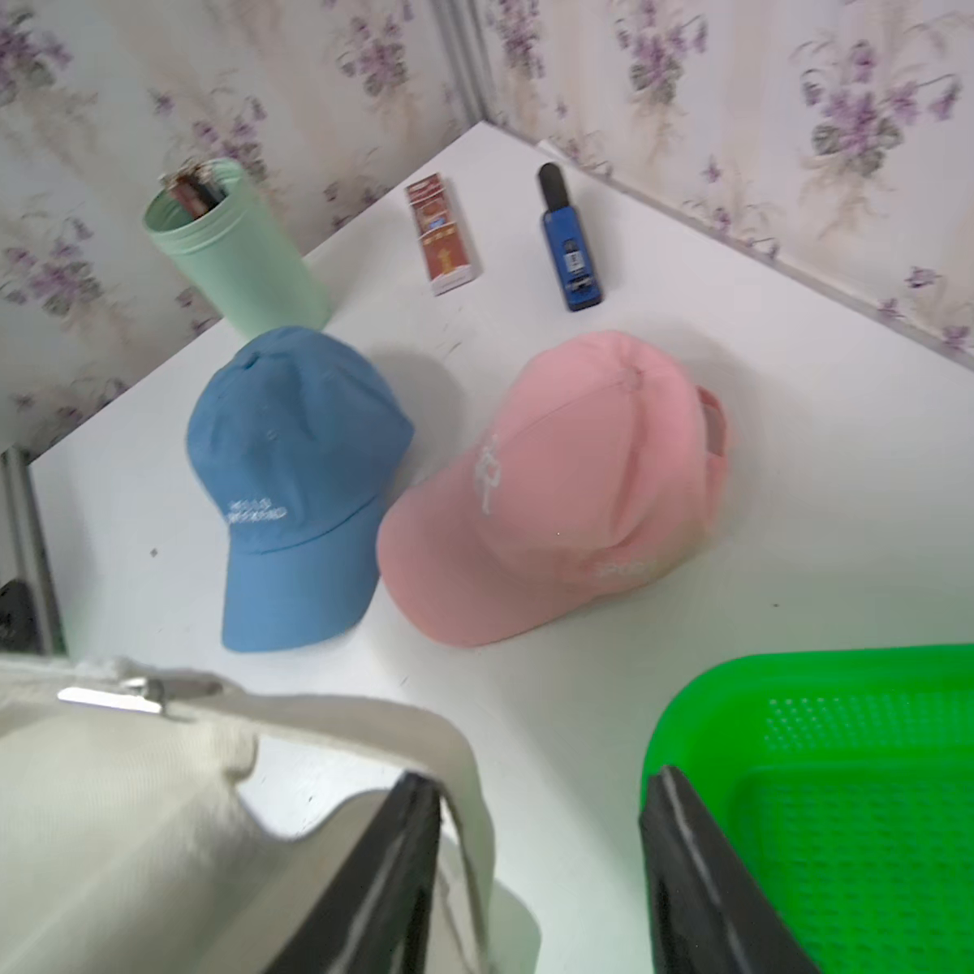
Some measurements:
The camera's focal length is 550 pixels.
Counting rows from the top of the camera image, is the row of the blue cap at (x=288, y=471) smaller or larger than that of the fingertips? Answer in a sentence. The row number is smaller for the blue cap at (x=288, y=471).
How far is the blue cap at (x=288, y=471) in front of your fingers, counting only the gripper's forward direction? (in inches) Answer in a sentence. The gripper's remaining advance to be level with the blue cap at (x=288, y=471) is 12 inches.
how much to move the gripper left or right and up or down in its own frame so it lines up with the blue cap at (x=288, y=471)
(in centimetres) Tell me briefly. It's 19 centimetres left and 9 centimetres down.
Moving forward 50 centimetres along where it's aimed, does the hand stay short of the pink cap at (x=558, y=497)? No
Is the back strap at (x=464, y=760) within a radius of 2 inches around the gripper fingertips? Yes
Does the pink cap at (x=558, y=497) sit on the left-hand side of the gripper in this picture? No
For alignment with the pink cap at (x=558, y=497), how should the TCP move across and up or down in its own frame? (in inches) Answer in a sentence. It's 1 inch right and 3 inches down in the gripper's frame.
